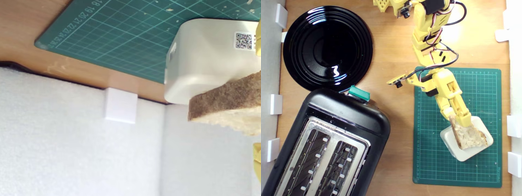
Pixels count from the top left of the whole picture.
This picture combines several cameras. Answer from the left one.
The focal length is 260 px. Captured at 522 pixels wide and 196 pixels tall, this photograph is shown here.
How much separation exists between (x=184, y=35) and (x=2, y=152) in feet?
1.18

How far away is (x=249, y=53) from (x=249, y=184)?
0.965 feet

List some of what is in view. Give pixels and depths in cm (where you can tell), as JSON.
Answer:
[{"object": "white block", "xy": [207, 64], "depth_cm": 24.1}, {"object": "bread", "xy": [253, 104]}]

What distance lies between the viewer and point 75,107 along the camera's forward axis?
0.53m

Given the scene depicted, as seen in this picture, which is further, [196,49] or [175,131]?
[175,131]

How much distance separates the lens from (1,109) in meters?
0.44

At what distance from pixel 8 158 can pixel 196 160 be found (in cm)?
37.1

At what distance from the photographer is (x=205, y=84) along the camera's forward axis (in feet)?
0.81

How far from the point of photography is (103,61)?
39.6cm

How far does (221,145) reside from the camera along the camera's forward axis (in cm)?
51.4

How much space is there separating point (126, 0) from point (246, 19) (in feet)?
0.37

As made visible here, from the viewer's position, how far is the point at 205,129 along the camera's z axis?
55.8cm

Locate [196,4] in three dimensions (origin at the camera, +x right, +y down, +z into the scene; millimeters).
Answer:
(57, -81, 231)

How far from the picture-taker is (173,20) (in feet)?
0.85

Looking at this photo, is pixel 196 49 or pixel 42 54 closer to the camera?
pixel 196 49

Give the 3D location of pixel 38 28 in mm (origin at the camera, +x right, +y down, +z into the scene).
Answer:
(-112, -84, 311)

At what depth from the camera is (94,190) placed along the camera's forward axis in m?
0.53

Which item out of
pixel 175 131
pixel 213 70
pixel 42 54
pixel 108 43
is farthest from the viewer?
pixel 175 131
